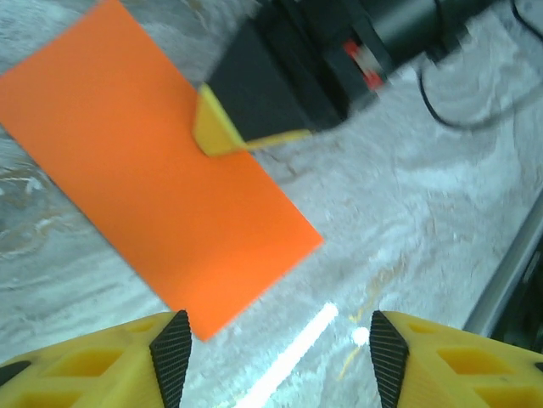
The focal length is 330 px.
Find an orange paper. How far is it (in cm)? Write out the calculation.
Pixel: (98, 106)
Endpoints: (46, 46), (258, 294)
Size in pixels = √((258 − 46)² + (294 − 46)²) = 326 px
True size ≈ 19.8 cm
Depth = focal length × true size ÷ size in pixels = 330 × 19.8 ÷ 326 = 20.0 cm
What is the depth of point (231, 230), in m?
0.215
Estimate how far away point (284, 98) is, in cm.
15.5
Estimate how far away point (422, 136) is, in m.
0.326
